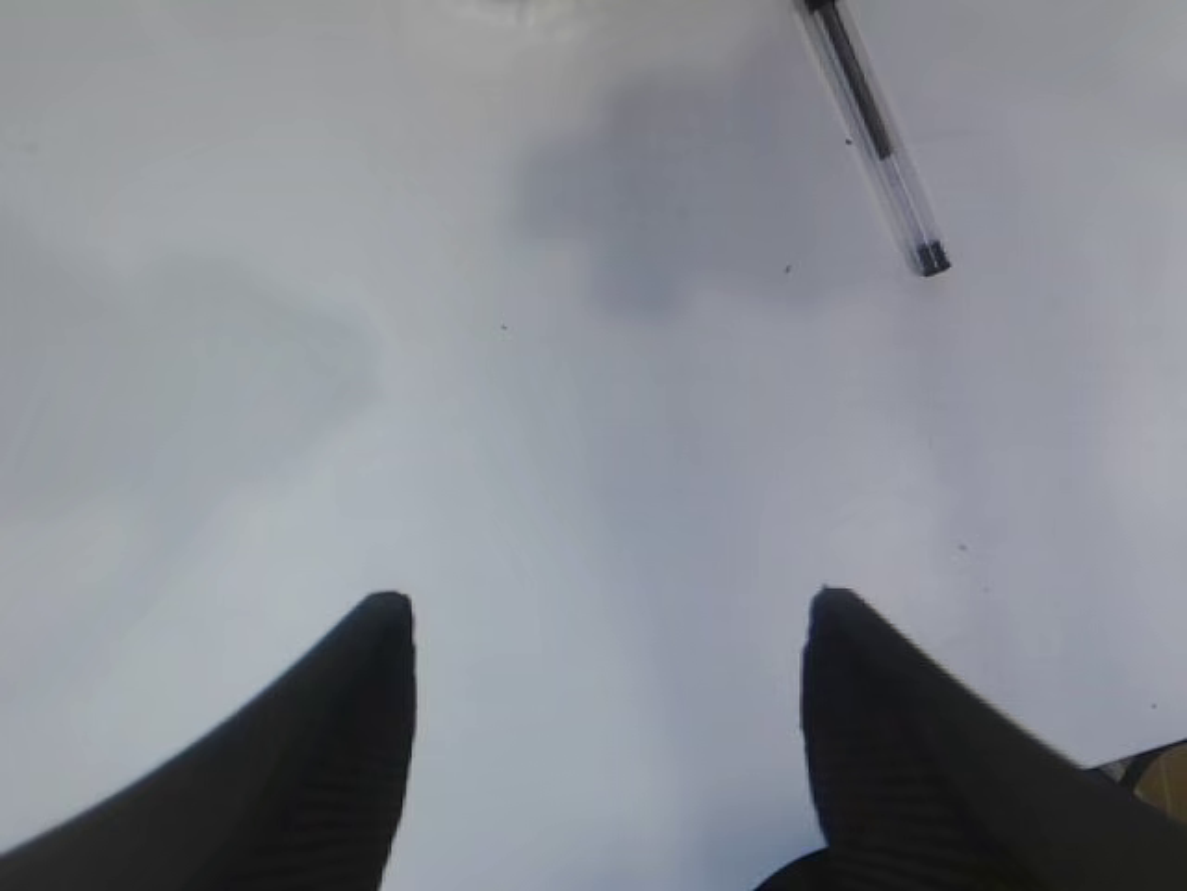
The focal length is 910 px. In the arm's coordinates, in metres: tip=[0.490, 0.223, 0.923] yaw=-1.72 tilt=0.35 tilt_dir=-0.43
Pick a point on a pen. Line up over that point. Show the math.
Pen: at (835, 38)
Where the gripper would land: (553, 506)
Offset right in the image ≈ 0.080 m
Offset up in the image ≈ 0.135 m
Image right, in the arm's axes = (cos(yaw), sin(yaw)) = (cos(-1.72), sin(-1.72)) = (-0.149, -0.989)
Image up, in the arm's axes = (-sin(yaw), cos(yaw)) = (0.989, -0.149)
Move = offset right × image right + offset up × image up = 0.080 × (-0.149, -0.989) + 0.135 × (0.989, -0.149) = (0.122, -0.099) m
New position = tip + move = (0.490, 0.223) + (0.122, -0.099) = (0.612, 0.124) m
Distance to move = √(0.122² + (-0.099)²) = 0.157 m
Already lined up (within 0.02 m)? 0.157 ≥ 0.02, so no
